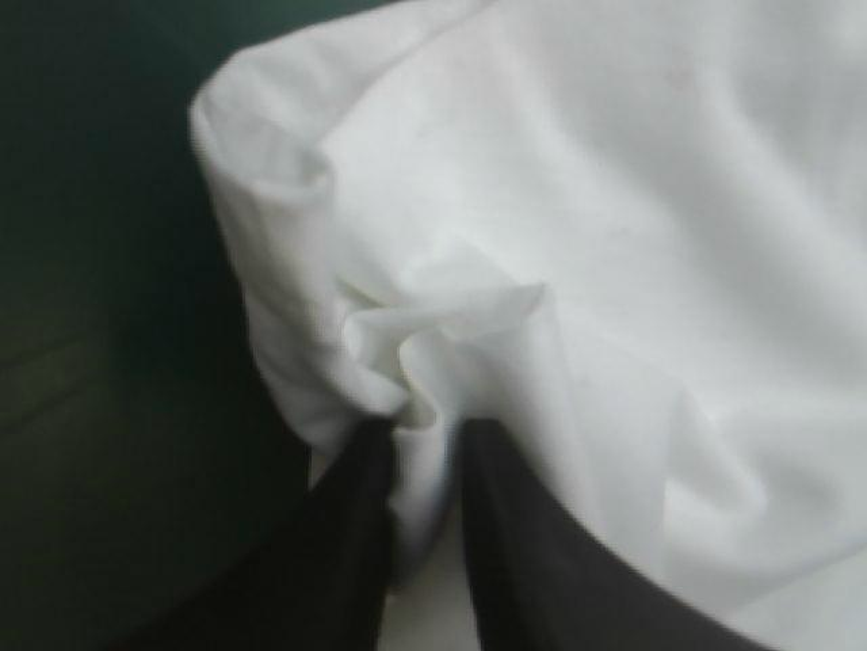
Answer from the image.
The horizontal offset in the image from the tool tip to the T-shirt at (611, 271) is 3.6cm to the right.
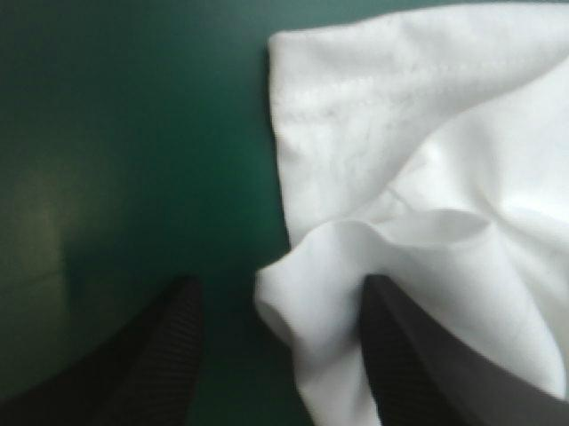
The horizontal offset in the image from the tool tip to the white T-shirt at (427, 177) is 3.9cm to the right.
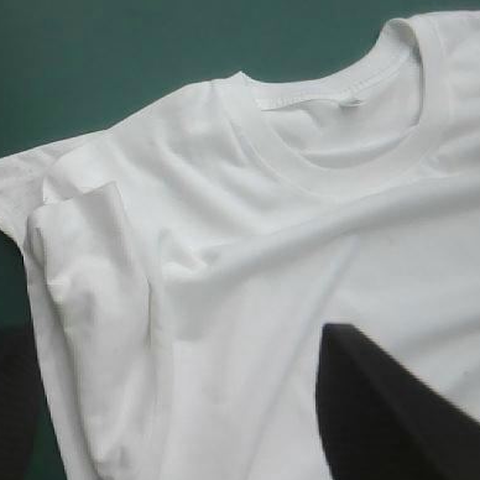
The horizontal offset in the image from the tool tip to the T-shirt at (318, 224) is 9.5cm to the right.
